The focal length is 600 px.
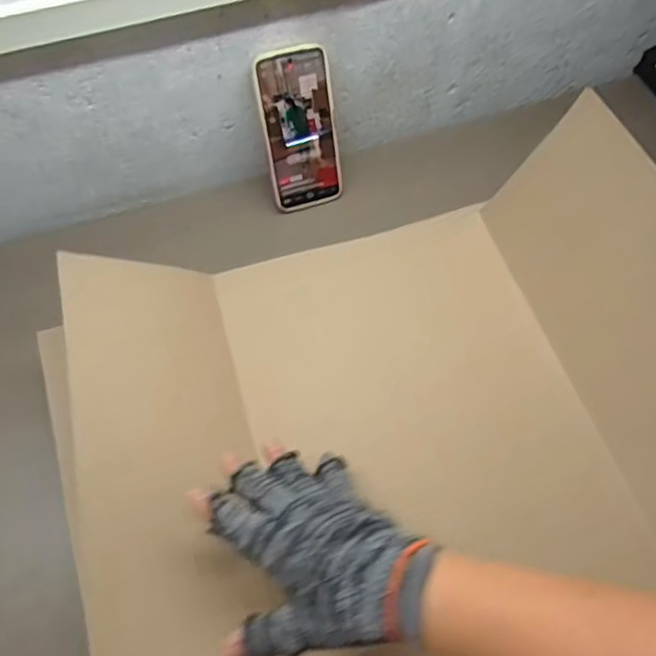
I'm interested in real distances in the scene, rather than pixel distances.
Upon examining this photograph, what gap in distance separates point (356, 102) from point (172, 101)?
21.1 cm

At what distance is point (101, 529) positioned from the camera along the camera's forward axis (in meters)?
0.426

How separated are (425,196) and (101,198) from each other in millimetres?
514

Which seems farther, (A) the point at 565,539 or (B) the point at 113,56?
(A) the point at 565,539

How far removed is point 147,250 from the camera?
2.420 ft

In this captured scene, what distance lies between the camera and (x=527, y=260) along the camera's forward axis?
584 millimetres

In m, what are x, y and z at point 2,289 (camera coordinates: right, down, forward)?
(-0.366, -0.044, 0.673)

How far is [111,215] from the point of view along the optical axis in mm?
700

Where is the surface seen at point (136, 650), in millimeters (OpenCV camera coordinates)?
(-128, 216, 400)

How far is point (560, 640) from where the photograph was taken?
0.977ft

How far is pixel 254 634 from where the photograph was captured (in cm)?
37.0

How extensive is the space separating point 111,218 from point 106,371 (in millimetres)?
297

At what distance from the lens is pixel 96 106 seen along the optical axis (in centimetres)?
58.4

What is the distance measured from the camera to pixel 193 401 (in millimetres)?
505

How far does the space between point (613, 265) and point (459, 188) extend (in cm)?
47.6

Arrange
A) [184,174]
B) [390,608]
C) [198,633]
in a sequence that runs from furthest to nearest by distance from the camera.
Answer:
[184,174], [198,633], [390,608]

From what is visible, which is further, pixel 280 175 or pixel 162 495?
pixel 280 175

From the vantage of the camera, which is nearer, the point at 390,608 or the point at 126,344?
the point at 390,608

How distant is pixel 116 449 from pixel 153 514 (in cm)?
5.7

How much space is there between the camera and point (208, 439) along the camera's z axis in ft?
1.646

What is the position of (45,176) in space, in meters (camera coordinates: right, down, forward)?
(-0.302, -0.161, 0.638)

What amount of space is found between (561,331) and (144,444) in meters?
0.378

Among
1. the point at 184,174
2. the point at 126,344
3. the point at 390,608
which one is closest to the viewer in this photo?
the point at 390,608
